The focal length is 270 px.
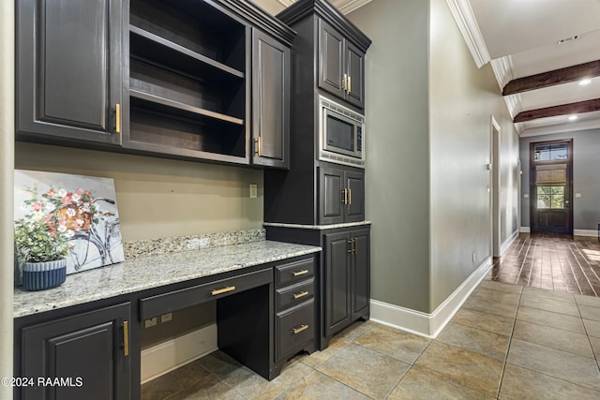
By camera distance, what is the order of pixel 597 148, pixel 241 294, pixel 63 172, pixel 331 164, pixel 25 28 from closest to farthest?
1. pixel 25 28
2. pixel 63 172
3. pixel 241 294
4. pixel 331 164
5. pixel 597 148

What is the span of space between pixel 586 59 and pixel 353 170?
5051mm

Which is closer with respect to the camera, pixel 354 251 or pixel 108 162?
pixel 108 162

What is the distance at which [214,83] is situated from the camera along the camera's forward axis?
6.79 feet

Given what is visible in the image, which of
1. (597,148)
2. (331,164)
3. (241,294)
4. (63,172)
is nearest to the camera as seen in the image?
(63,172)

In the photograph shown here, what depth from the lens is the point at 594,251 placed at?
5.65m

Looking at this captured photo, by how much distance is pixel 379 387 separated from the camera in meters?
1.69

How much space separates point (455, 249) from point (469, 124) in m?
1.63

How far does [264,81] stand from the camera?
2.06 meters

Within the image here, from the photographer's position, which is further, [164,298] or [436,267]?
[436,267]

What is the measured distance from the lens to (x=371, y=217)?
8.70 feet

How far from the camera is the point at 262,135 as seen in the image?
80.2 inches

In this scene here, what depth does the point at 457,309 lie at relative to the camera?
2.90 metres

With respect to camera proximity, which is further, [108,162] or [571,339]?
[571,339]

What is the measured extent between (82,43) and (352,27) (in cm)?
204

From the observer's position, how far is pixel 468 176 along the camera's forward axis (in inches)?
133

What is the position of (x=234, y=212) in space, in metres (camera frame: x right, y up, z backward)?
(-0.54, -0.10, -2.26)

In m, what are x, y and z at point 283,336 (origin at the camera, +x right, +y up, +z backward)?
(-0.11, -0.91, -1.82)

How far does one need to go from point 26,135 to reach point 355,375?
2.18 metres

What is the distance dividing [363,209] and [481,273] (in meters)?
2.60

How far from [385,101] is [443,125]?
62 cm

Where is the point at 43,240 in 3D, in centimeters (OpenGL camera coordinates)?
(-106, -17, -113)

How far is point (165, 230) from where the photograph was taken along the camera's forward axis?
1841 mm
